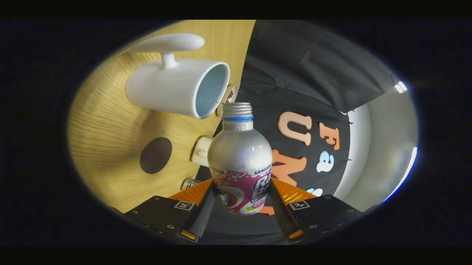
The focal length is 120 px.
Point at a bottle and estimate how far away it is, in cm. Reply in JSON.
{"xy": [240, 150], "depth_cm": 9.7}
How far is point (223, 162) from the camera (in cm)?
9.9
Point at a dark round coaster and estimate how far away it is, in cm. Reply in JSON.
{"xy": [156, 153], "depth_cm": 21.5}
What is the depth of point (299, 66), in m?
0.615
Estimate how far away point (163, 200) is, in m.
0.072
